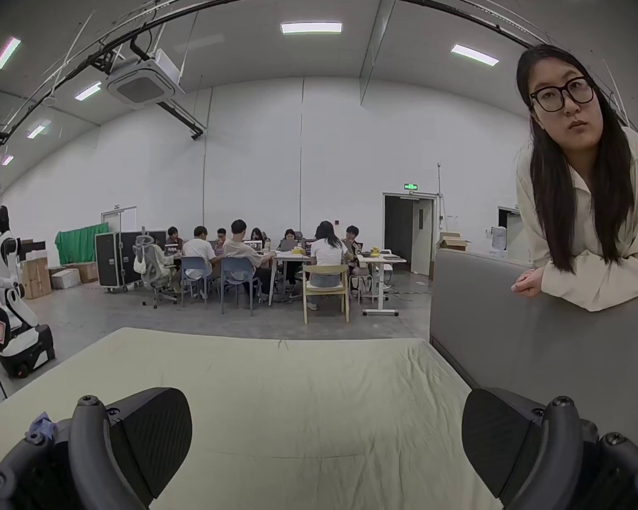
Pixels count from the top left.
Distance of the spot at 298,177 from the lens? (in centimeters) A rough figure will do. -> 511 cm.
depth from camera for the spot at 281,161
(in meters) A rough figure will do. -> 5.05 m.
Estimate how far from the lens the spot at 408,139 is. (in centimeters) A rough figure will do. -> 484 cm.
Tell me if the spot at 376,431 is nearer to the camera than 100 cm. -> Yes.
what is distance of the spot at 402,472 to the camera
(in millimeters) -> 429 mm.
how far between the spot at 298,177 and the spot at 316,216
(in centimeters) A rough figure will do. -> 95 cm.
